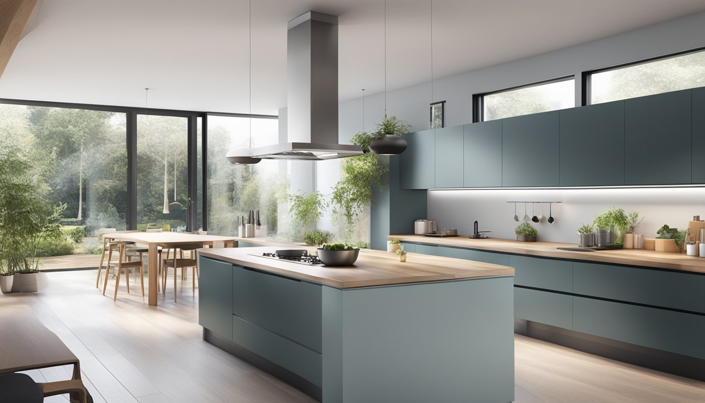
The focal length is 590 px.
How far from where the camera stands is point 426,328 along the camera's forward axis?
11.8 ft

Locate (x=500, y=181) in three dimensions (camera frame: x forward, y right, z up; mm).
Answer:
(6355, 1601, 219)

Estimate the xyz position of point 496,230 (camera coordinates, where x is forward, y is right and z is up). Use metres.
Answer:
(6.99, 1.72, -0.34)

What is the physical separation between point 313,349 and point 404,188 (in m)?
4.20

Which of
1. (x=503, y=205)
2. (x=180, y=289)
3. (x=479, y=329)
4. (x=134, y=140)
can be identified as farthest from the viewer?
(x=134, y=140)

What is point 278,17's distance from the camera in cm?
513

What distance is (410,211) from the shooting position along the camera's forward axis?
779 centimetres

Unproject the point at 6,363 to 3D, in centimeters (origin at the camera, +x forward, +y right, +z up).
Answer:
(223, -131, -61)

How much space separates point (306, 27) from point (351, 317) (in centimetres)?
280

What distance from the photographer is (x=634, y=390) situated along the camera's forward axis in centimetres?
413

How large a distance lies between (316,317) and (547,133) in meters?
3.32

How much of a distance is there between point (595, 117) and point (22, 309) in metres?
4.76

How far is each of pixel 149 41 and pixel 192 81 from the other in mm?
2107

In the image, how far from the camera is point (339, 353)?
339 centimetres

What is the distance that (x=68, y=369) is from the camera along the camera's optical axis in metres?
4.52

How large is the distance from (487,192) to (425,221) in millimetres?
942

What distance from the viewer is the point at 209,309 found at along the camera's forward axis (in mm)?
5410

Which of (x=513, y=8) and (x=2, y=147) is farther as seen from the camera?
(x=2, y=147)

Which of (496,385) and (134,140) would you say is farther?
(134,140)

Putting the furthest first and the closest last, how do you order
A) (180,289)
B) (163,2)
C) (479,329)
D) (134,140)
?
(134,140), (180,289), (163,2), (479,329)

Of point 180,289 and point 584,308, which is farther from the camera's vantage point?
point 180,289

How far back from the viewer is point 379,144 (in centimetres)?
467

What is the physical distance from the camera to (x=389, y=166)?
25.0 feet
